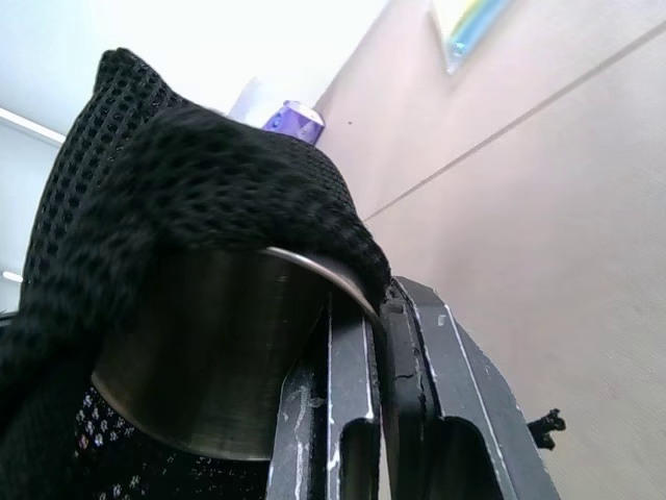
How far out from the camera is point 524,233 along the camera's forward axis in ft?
0.696

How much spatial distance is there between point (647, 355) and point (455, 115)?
0.232m

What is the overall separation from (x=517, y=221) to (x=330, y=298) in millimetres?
179

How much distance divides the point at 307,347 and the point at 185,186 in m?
0.033

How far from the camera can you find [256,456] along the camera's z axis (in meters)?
0.118

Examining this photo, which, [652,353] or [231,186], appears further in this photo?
[652,353]

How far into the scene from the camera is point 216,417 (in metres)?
0.114

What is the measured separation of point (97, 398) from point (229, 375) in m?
0.032

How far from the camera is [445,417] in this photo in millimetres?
57

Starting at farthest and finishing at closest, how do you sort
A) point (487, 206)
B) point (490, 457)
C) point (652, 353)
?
point (487, 206)
point (652, 353)
point (490, 457)

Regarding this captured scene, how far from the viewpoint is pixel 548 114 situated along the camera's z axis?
0.234m

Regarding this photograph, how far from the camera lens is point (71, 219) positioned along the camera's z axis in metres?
0.093

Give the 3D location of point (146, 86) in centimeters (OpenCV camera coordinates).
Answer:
(-4.5, -4.1, 10.3)

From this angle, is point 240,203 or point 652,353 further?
point 652,353

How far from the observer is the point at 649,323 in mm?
143

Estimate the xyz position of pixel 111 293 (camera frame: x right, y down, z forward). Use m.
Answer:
(-0.032, 0.007, 0.061)

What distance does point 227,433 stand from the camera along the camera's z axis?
11.6cm

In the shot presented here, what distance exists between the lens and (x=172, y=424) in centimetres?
10.8

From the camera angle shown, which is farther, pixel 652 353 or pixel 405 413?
pixel 652 353

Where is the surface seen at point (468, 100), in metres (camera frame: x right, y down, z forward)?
(0.108, -0.114, 0.313)

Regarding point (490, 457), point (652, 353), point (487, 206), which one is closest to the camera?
point (490, 457)

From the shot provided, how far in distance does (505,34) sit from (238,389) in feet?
1.045
